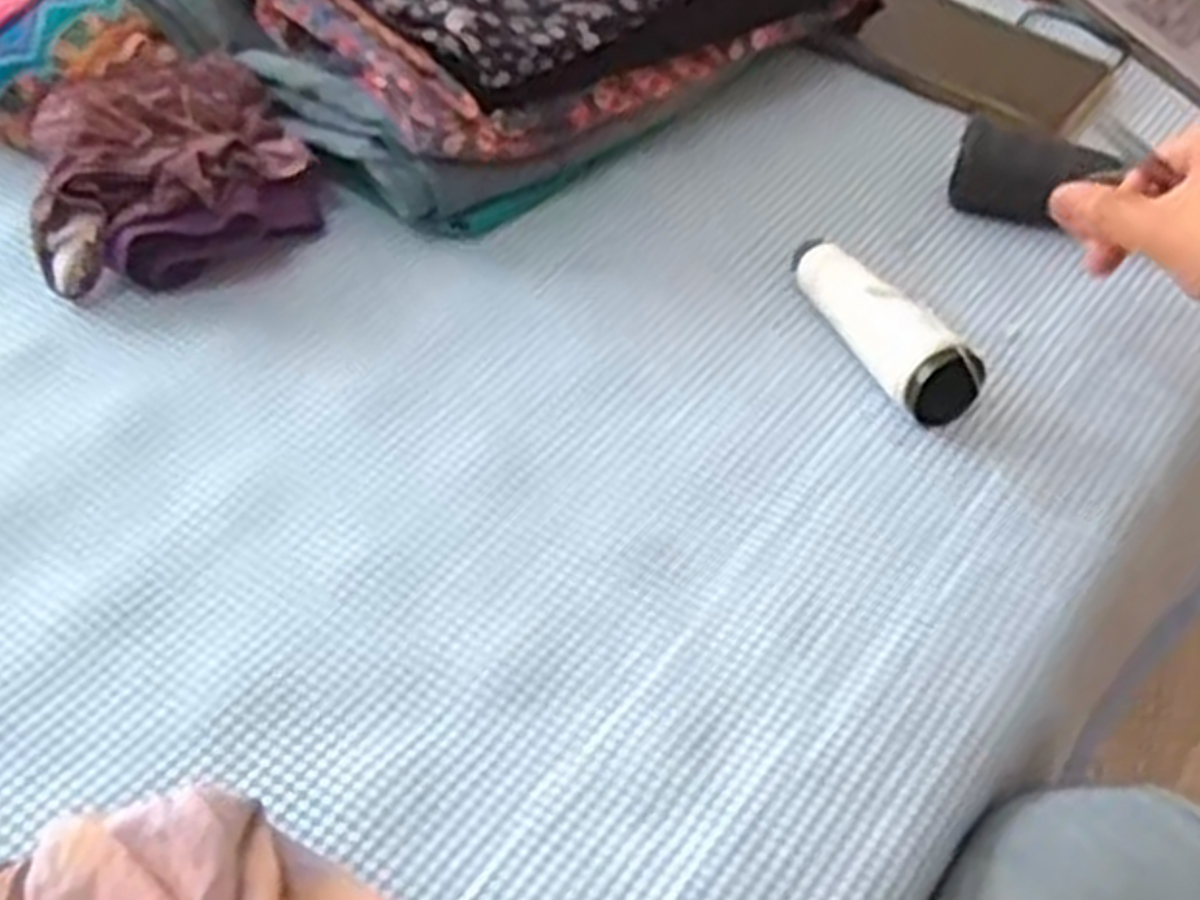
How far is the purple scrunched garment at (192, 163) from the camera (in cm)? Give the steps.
Edges: (30, 210), (322, 210)
Real size ≈ 13.9 cm
Apparent size = 322 - 30 = 292 px
Focal length ≈ 1380 px
Distance = focal length × real size / apparent size = 1380 × 13.9 / 292 = 65.7 cm
